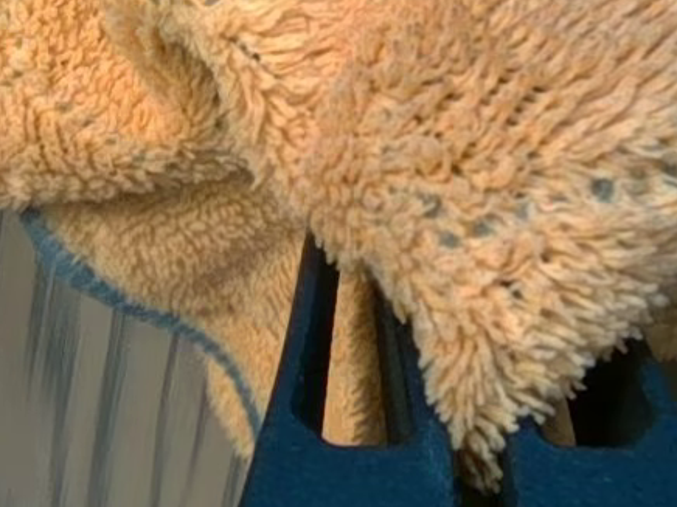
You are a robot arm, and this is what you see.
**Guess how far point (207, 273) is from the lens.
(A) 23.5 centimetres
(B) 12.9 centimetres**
B

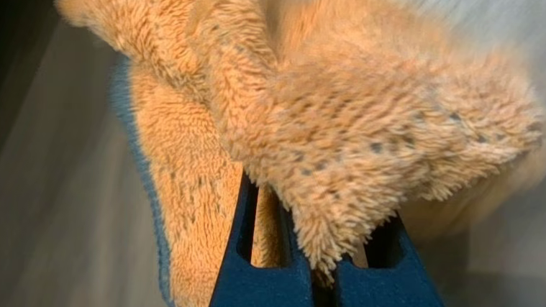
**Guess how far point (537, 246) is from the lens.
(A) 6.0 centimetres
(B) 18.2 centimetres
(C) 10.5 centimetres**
C

